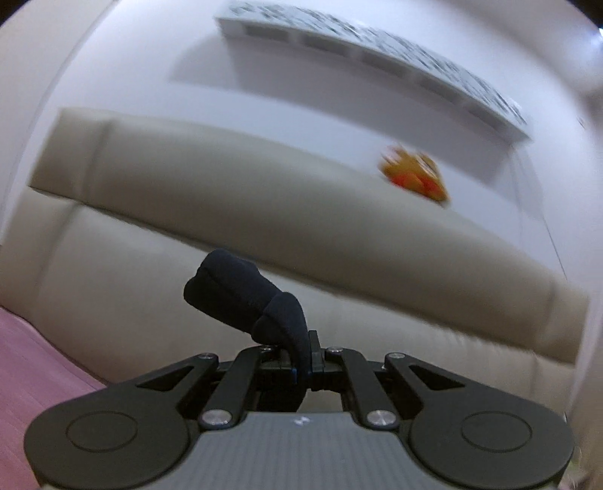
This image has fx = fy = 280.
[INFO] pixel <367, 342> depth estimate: 53 cm
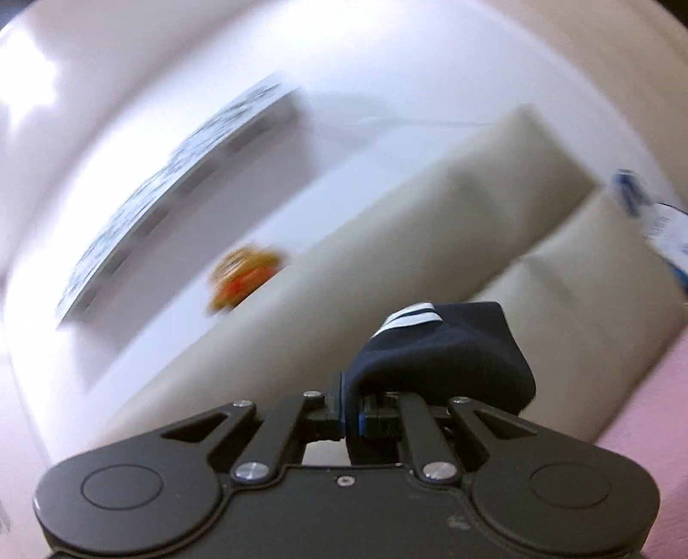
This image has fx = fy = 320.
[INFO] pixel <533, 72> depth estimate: 68 cm
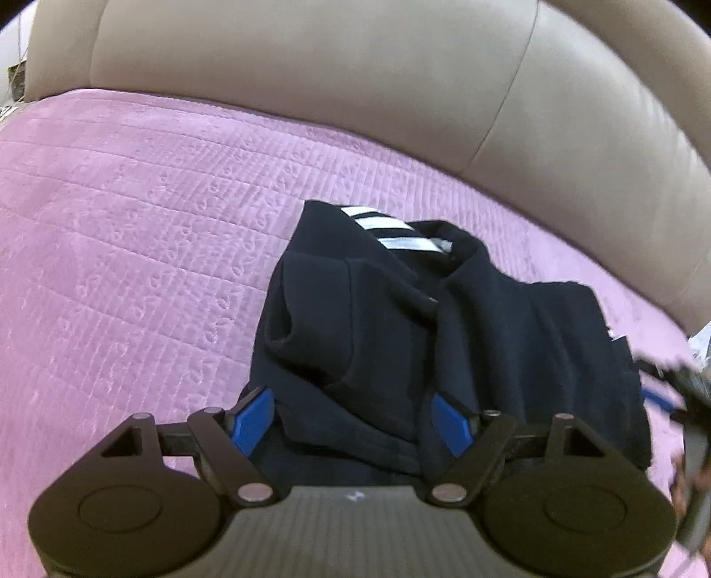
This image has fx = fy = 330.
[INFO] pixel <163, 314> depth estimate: 23 cm
